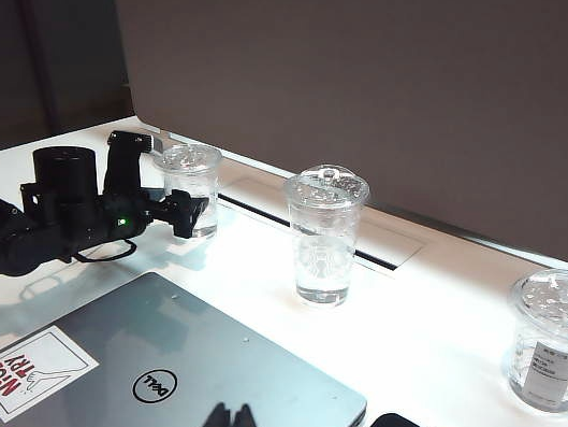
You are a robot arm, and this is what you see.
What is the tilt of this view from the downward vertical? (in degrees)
63

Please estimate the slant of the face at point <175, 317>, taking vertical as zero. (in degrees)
89

